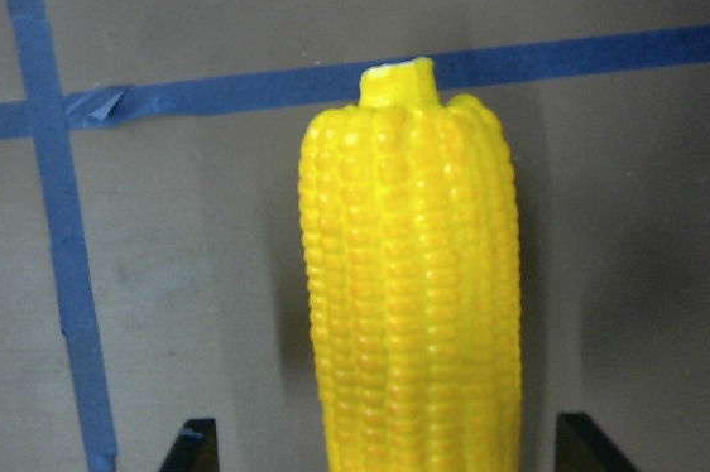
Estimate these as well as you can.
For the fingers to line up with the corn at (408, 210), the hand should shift 3 millimeters to the right.
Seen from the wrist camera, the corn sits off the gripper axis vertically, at 64 millimeters up.
